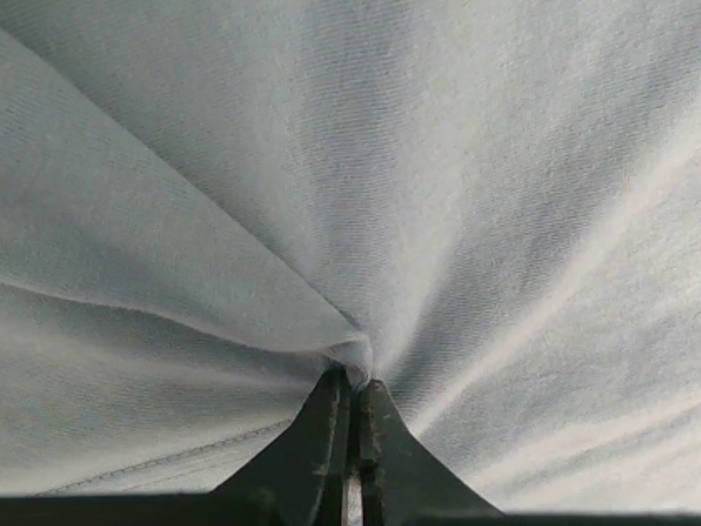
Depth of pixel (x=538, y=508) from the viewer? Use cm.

20.0 centimetres

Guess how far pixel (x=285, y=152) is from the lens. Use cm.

11.2 centimetres

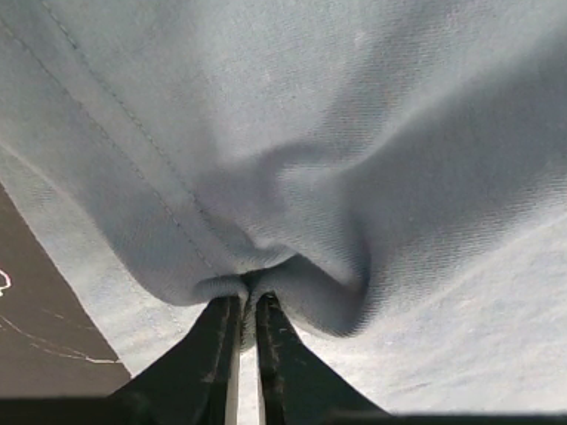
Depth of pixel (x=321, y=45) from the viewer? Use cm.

11.6 centimetres

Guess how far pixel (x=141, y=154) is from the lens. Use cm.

12.6 centimetres

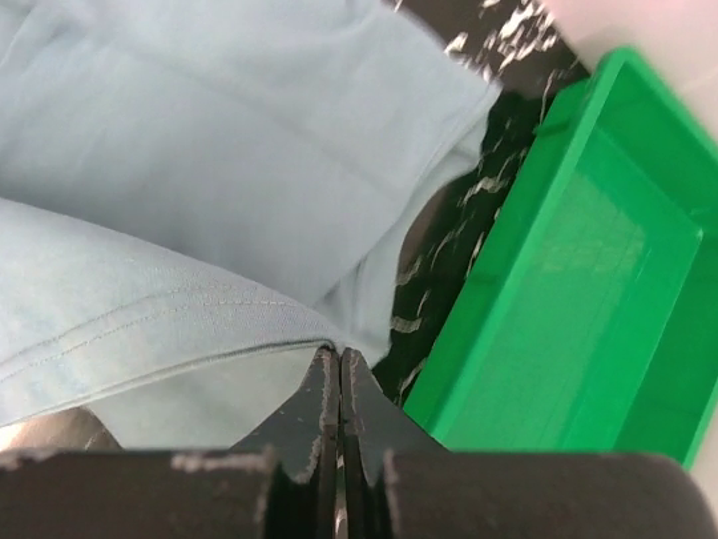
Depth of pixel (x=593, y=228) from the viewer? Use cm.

44.1 centimetres

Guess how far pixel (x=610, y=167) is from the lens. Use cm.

44.6 centimetres

